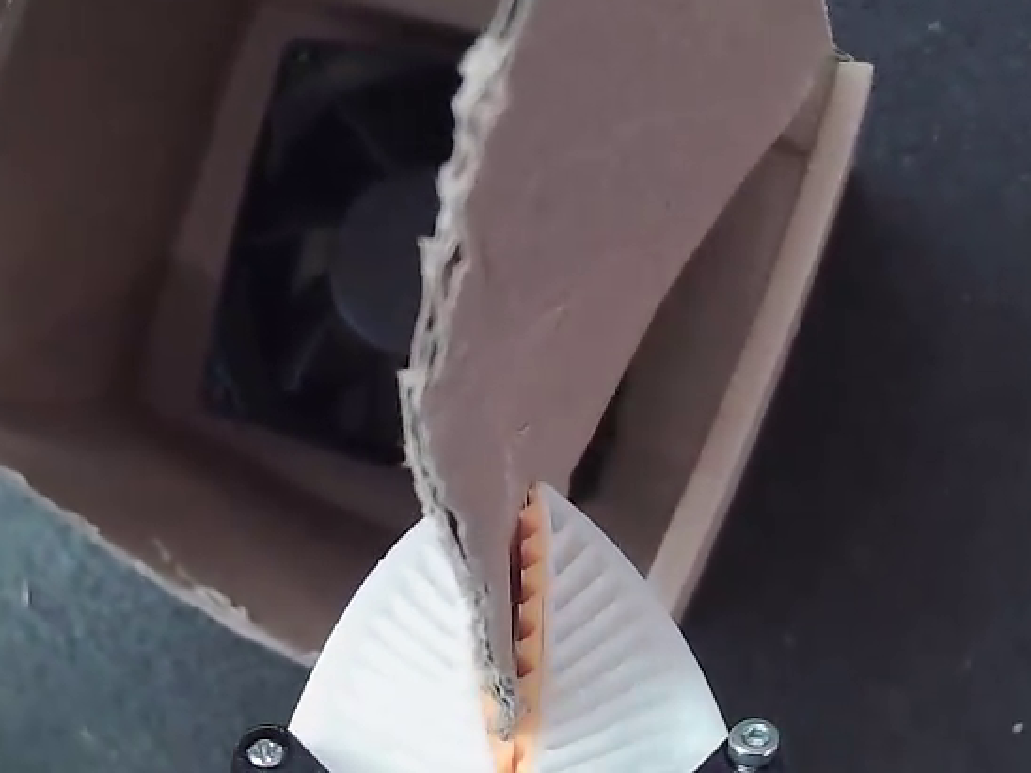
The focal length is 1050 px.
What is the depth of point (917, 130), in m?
0.23
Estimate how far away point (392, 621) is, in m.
0.12
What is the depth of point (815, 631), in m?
0.23
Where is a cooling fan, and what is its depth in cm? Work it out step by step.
Pixel: (354, 258)
Edges: (301, 434), (362, 48)
Size in pixels = √((362 - 301)² + (434 - 48)²) = 391 px
Physical size ≈ 9.3 cm
Distance = focal length × physical size / size in pixels = 1050 × 9.3 / 391 = 25.0 cm
